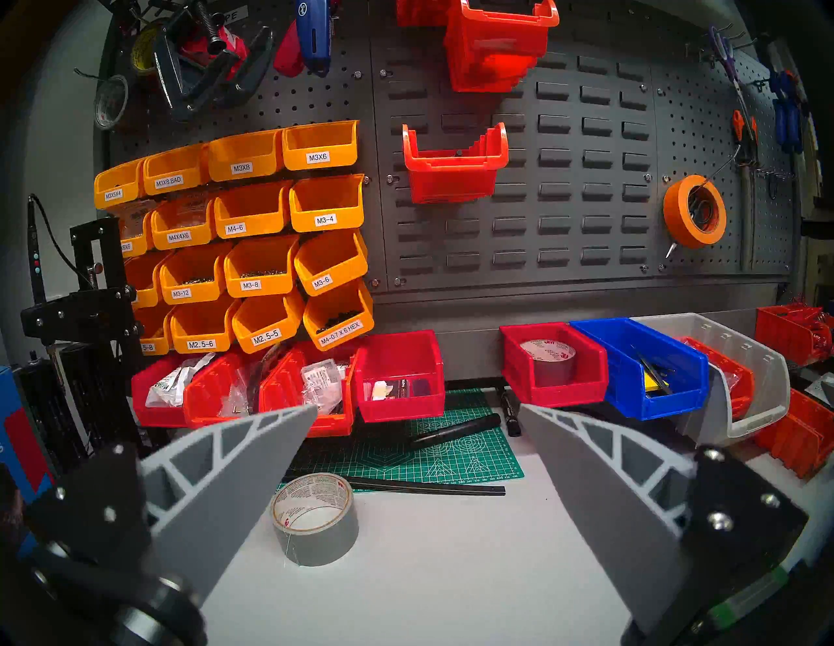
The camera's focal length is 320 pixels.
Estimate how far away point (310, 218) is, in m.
0.387
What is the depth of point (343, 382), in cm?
35.7
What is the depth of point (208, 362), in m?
0.414
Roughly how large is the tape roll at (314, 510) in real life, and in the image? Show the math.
Actual size ≈ 8.1 cm
Edges: (274, 527), (355, 511)
Size in the image = √((355 - 274)² + (527 - 511)²) = 83 px
